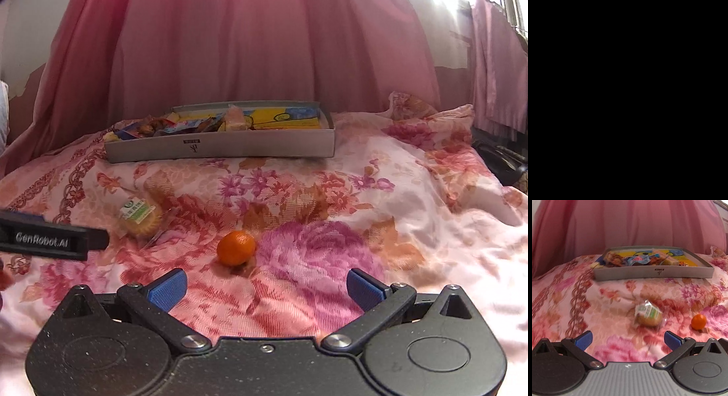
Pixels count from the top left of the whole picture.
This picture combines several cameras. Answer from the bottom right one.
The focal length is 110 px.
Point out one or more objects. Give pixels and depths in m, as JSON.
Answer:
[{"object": "wrapped round cake", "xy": [648, 315], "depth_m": 0.207}, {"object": "shallow grey box", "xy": [654, 273], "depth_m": 0.271}]

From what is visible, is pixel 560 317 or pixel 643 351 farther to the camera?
pixel 560 317

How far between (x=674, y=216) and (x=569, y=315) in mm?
675

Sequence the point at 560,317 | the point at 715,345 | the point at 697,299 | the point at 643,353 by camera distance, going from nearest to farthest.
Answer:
the point at 715,345, the point at 643,353, the point at 560,317, the point at 697,299

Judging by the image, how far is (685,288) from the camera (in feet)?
0.838

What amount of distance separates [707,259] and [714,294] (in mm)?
248

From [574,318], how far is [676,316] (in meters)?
0.233

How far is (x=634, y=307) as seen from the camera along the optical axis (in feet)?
0.780

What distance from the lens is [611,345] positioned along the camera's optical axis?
18.4 cm

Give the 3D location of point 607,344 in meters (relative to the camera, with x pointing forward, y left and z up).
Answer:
(0.184, 0.039, -0.083)

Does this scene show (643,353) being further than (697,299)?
No

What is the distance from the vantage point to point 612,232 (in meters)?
0.530

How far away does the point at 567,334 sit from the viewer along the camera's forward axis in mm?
197

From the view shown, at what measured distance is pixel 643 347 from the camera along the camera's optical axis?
0.183 meters

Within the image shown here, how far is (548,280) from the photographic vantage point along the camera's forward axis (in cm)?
36.2

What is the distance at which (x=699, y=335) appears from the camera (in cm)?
19.7

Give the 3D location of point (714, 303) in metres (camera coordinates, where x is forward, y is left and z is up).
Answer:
(0.245, -0.235, -0.012)

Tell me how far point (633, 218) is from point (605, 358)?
0.604 m
